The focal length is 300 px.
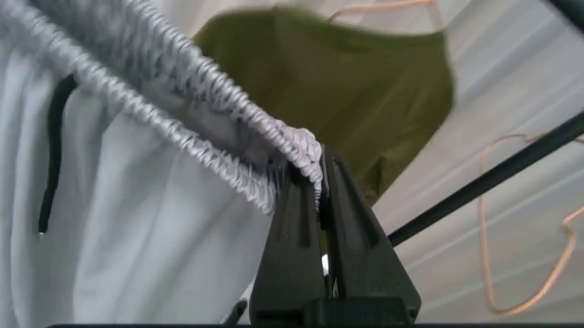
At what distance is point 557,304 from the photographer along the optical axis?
1.101 meters

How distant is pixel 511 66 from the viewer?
0.831 metres

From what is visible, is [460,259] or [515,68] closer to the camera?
[515,68]

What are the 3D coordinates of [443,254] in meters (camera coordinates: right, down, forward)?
(0.621, 0.368, 1.185)

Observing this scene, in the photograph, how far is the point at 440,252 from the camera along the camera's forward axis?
1.187m

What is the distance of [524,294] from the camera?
3.716 feet

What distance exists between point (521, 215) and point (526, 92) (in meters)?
0.435

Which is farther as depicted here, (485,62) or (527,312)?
(527,312)

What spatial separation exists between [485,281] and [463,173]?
19.44 inches

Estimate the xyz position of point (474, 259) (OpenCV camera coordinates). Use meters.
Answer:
(0.718, 0.373, 1.142)

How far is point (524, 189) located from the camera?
38.16 inches

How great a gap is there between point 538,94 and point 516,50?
146 mm

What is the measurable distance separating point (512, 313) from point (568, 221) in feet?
1.544

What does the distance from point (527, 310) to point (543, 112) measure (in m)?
0.822

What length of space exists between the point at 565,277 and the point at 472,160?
1.861 feet

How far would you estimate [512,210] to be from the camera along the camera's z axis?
3.328 feet

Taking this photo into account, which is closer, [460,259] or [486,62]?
[486,62]

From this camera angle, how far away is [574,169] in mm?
887

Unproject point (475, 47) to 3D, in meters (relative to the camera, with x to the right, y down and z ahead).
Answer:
(0.532, -0.334, 0.838)

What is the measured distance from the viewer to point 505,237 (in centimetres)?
106.1

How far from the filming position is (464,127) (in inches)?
37.34
